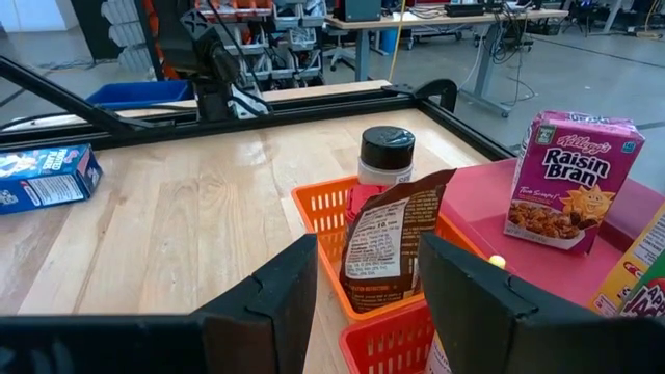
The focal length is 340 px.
The pink tray or the cereal box, which one's closer? Answer: cereal box
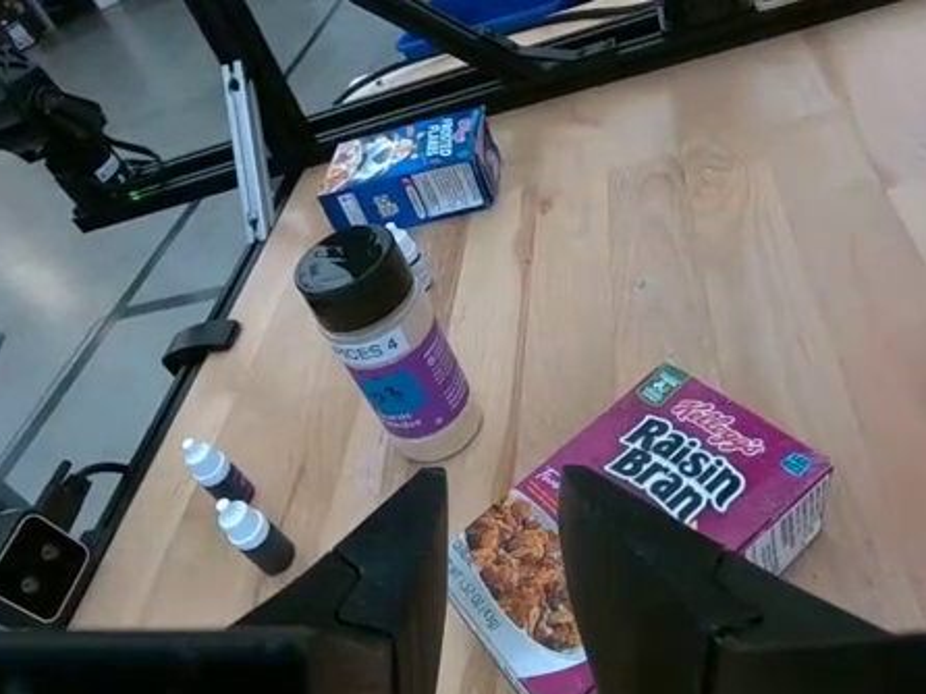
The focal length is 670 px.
The spice can or the purple Raisin Bran box, which one's closer? Answer: purple Raisin Bran box
